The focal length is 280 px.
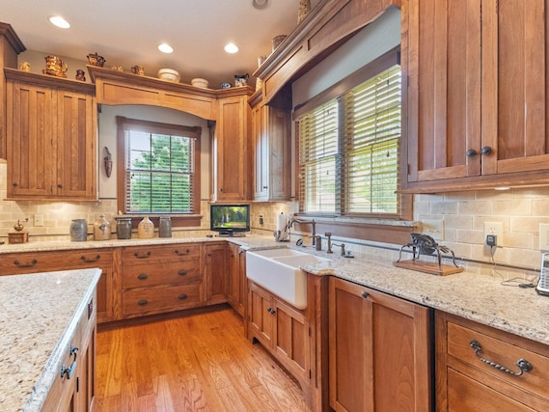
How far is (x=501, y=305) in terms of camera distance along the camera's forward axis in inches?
41.1

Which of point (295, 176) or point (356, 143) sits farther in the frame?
point (295, 176)

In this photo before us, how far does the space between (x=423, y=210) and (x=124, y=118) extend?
3.44 m

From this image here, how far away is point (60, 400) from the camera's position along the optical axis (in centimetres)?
75

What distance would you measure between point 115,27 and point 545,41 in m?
3.20

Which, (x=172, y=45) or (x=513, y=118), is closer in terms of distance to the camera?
(x=513, y=118)

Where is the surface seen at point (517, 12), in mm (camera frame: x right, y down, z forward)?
(925, -740, 1106)

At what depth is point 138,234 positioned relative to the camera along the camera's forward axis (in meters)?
3.35

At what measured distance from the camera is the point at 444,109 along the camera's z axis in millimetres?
1338

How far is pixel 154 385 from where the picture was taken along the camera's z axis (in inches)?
77.6

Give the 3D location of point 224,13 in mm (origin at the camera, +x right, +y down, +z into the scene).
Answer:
(-455, -1736, 2499)

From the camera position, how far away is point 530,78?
42.2 inches

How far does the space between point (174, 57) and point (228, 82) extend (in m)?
0.85

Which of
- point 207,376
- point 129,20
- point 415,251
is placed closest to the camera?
point 415,251

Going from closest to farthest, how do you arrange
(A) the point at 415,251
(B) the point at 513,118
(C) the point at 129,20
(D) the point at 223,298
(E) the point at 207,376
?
(B) the point at 513,118 < (A) the point at 415,251 < (E) the point at 207,376 < (C) the point at 129,20 < (D) the point at 223,298

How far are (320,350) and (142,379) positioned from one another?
1.38 meters

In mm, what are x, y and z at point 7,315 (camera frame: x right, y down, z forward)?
(-895, 365, 899)

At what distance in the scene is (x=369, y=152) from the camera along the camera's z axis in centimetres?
217

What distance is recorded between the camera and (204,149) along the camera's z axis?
3936mm

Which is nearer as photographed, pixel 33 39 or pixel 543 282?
pixel 543 282

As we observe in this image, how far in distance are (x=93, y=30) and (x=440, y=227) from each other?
3486 millimetres

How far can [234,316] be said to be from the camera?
319 cm

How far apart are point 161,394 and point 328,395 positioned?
113 cm
